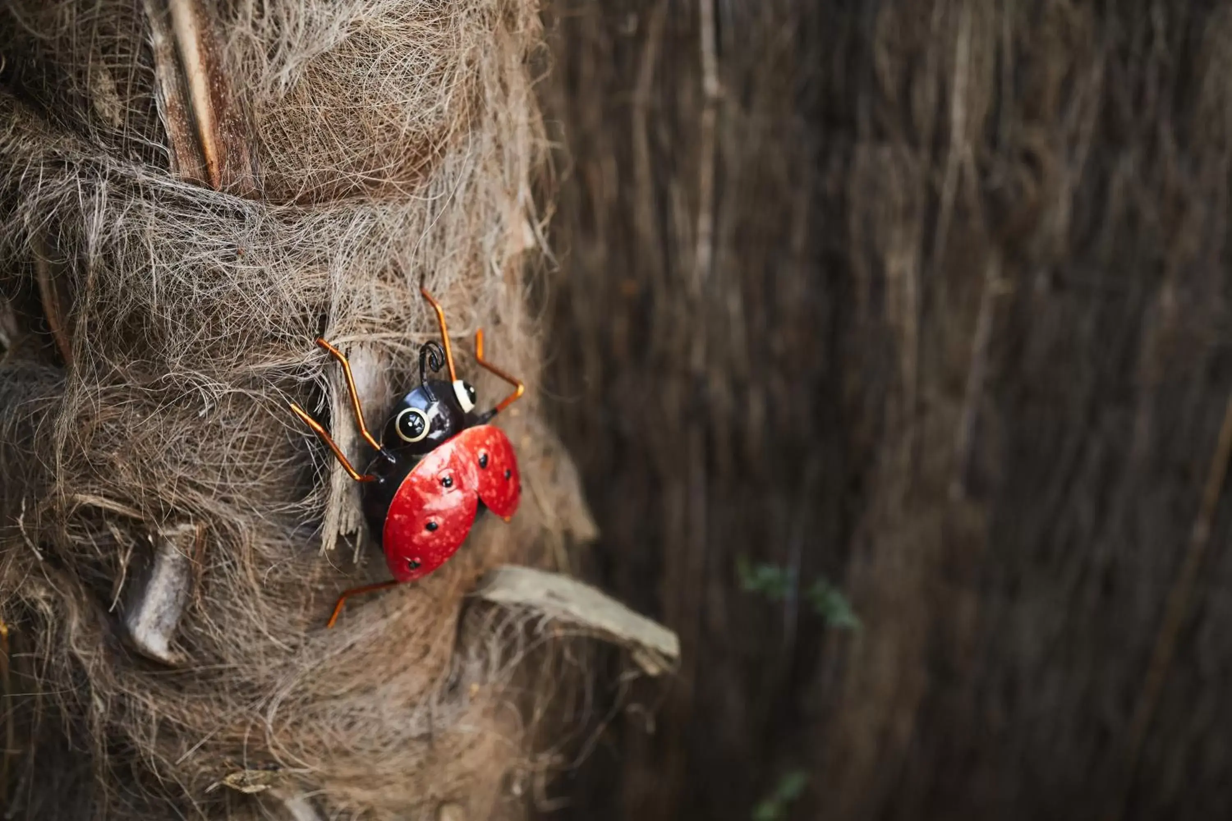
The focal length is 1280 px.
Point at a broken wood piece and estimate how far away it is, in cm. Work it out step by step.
Location: (584, 612)
Opposite edges: (488, 572), (678, 654)
Size in pixels = √((678 - 488)² + (654 - 572)²) = 207 px
True size ≈ 9.2 cm
Depth = focal length · true size / size in pixels = 1280 · 9.2 / 207 = 56.9 cm
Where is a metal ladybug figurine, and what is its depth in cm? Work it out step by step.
Location: (429, 465)
Opposite edges: (404, 581), (444, 313)
Size in pixels = √((444 - 404)² + (581 - 313)²) = 271 px
True size ≈ 10.2 cm
Depth = focal length · true size / size in pixels = 1280 · 10.2 / 271 = 48.2 cm
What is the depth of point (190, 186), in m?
0.468
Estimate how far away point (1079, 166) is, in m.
0.696
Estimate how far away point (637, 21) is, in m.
0.663
